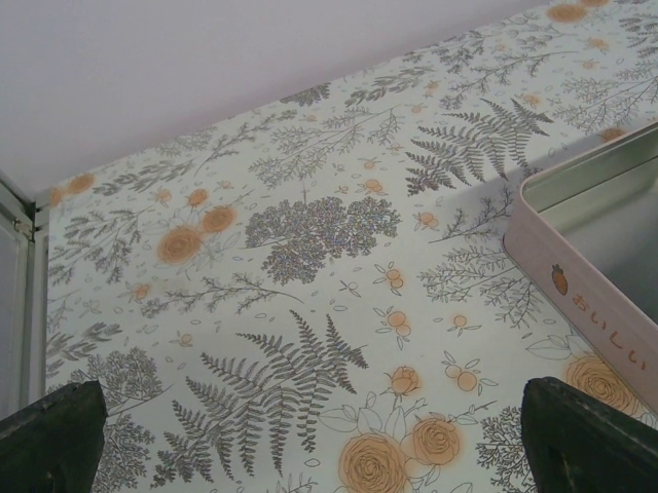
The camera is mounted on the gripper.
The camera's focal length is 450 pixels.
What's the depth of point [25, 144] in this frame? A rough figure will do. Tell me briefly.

Point [25, 144] has a depth from the camera of 43 centimetres.

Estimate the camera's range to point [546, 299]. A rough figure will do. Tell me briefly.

The distance from the camera to point [546, 299] is 31 centimetres.

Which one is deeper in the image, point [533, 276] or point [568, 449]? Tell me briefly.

Given point [568, 449] and point [533, 276], the farther one from the lens is point [533, 276].

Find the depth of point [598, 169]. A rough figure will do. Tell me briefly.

Point [598, 169] lies at roughly 34 centimetres from the camera.

